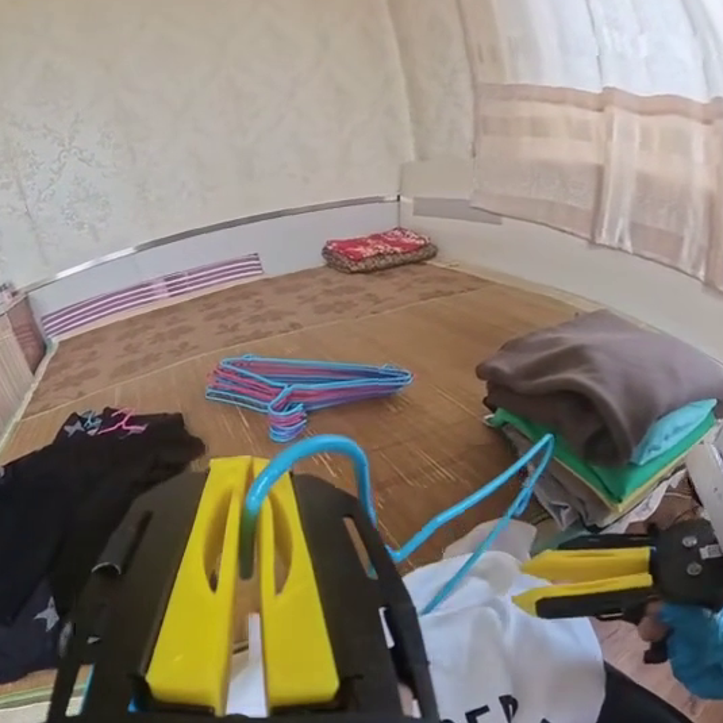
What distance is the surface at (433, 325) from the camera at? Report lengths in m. 1.450m
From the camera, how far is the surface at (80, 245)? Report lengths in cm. 178.0cm
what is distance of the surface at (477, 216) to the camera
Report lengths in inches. 86.3in
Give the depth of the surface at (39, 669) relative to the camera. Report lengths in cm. 27.9cm
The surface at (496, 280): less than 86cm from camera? no
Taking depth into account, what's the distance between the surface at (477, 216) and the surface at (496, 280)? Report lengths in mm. 454mm
